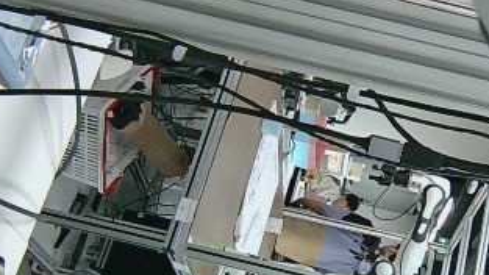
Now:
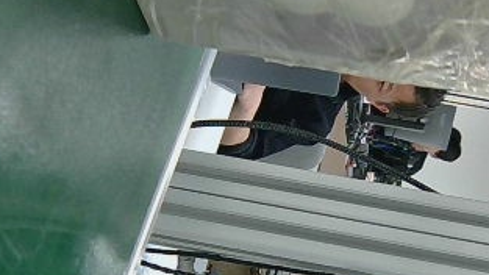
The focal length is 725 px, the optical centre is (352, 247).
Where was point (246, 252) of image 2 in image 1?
[71, 6]
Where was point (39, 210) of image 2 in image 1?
out of view
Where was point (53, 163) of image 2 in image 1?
out of view
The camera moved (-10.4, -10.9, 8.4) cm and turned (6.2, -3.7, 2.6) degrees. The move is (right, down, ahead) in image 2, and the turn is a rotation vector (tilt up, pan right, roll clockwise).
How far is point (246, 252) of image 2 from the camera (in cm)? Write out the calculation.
Same point in image 1: (71, 6)
Lens distortion: small
With the camera's turn undone = (71, 6) rotated by (-6.2, 3.7, -2.6) degrees = (122, 106)
Shift in y = 106 - 252 = -146 px
Pixels from centre = 106 - 247 = -141 px
Depth = (focal length * move down - pixels from centre * move ahead) / shift = (725 * (-10.9) - (-141) * 8.4) / (-146) = (-7902.5 - (-1184.4)) / (-146) = -6718.1 / (-146) = 46.0 cm
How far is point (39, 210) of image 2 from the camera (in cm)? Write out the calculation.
Same point in image 1: out of view, so can't triangulate
Depth ~ 21.0 cm
